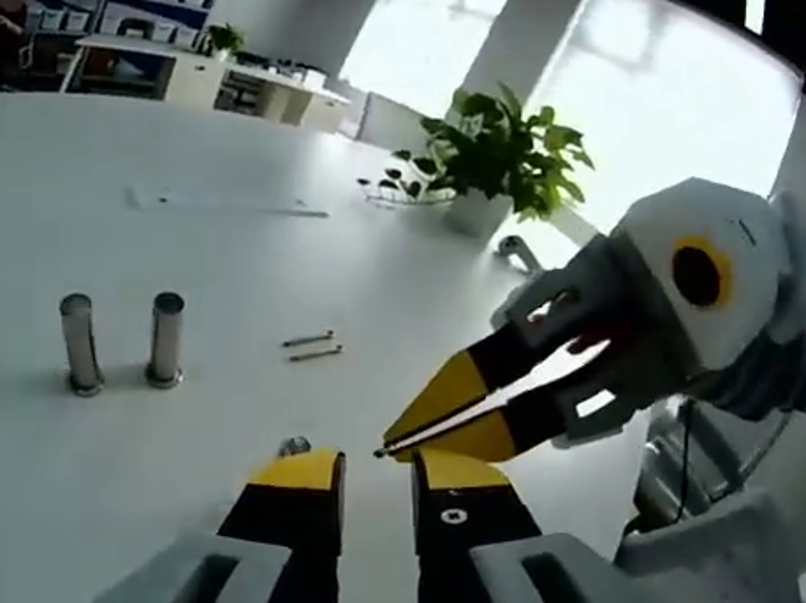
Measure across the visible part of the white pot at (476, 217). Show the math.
Physical size ~ 11.8 cm
Opposite edges: (452, 202), (500, 221)
Size in pixels = sqrt((500 - 452)**2 + (221 - 202)**2) = 52 px
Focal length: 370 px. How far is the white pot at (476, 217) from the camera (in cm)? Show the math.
Distance = focal length * physical size / size in pixels = 370 * 11.8 / 52 = 84.0 cm
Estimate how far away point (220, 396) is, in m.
0.228
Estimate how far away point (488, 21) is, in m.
2.674
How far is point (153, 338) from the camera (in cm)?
19.3
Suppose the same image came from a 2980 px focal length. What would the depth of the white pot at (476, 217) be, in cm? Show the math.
Distance = focal length * physical size / size in pixels = 2980 * 11.8 / 52 = 676.2 cm
